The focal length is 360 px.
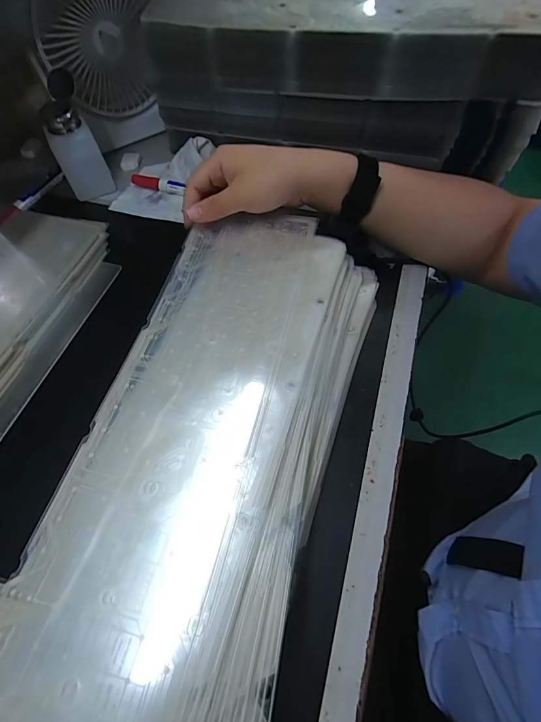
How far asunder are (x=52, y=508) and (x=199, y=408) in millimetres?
116

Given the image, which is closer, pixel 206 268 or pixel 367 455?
pixel 367 455

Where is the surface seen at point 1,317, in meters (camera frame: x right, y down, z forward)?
(-0.275, -0.046, 0.369)

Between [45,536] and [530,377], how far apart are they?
1.587 metres

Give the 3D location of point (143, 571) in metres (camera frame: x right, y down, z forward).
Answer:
(-0.078, 0.128, 0.227)

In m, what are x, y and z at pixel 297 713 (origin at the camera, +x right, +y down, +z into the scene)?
(0.016, 0.217, 0.233)

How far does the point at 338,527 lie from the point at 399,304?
0.229 metres

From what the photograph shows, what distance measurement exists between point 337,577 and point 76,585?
0.171 meters

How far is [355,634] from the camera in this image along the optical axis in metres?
0.250

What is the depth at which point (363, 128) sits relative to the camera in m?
0.420

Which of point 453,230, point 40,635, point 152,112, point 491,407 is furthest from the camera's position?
point 491,407

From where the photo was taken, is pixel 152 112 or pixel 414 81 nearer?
pixel 414 81

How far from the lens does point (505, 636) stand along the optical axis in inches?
11.91

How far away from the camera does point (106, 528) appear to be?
239 millimetres

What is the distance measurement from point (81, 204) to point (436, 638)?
66.0 cm

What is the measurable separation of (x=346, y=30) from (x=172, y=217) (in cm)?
27.2

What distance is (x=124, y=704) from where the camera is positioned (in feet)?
0.645

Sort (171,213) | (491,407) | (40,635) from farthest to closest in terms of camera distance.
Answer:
(491,407) > (171,213) > (40,635)

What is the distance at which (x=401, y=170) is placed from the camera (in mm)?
353

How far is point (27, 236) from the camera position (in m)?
0.440

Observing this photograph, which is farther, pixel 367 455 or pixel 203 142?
pixel 203 142

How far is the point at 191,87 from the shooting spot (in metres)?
0.422

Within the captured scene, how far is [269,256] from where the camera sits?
0.352m
